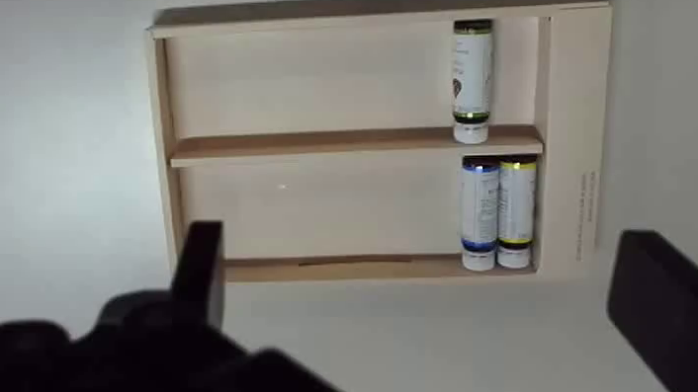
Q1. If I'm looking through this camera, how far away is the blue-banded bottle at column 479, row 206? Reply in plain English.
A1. 19.3 inches, roughly.

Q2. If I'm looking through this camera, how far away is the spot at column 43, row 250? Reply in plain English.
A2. 20.0 inches, roughly.

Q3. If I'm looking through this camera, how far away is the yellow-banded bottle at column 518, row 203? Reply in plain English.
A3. 19.3 inches, roughly.

